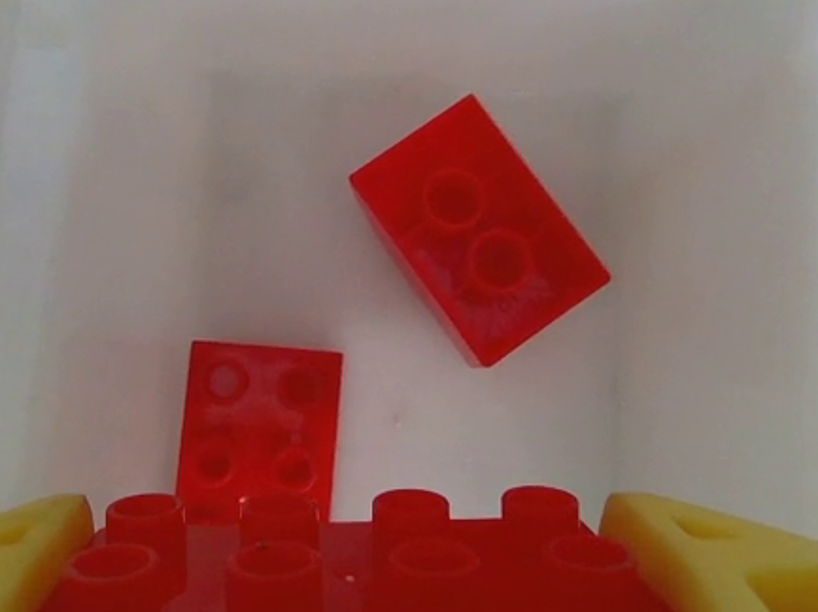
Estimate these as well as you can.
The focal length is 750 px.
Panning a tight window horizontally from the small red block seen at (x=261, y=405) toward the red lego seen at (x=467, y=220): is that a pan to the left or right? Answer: Right
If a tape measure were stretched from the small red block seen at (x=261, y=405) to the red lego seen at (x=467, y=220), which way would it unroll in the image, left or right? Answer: Right
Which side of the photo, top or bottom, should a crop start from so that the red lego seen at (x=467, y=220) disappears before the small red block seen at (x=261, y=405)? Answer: Top
